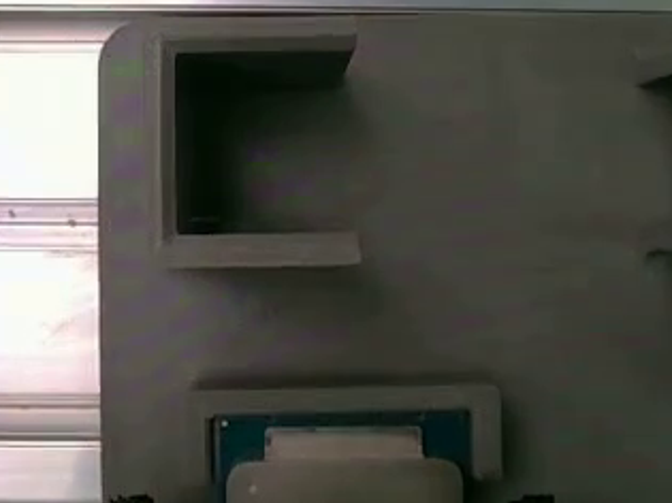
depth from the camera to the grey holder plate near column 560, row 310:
17.2 centimetres
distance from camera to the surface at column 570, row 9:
17.7 centimetres
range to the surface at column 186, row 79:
14.2 centimetres
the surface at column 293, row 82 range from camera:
16.0 centimetres
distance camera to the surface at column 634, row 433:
17.4 centimetres
